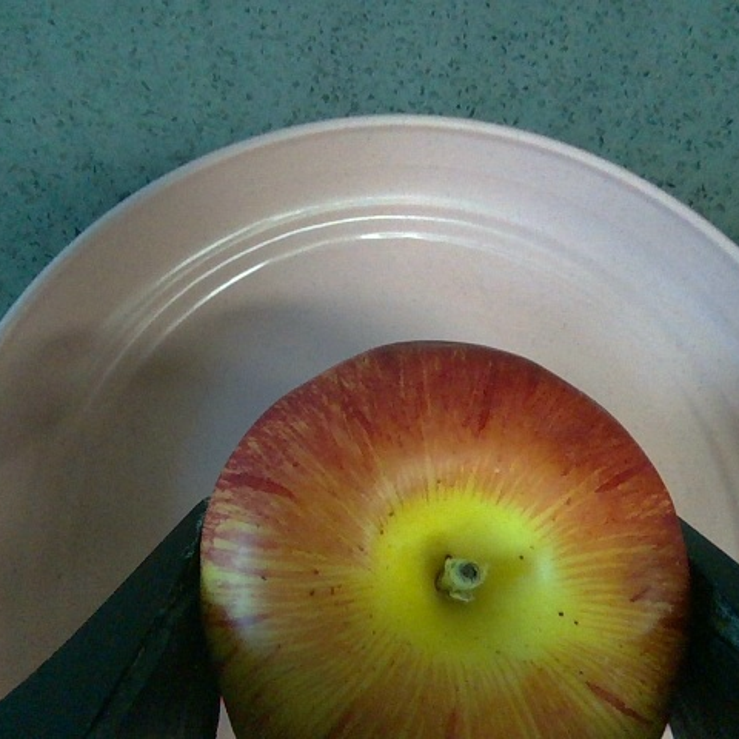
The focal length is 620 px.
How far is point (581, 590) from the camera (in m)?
0.071
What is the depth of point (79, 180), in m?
0.180
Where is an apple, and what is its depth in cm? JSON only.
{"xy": [442, 545], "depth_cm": 7.4}
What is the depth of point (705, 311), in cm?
14.7
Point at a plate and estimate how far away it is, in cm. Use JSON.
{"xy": [133, 401], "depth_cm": 14.7}
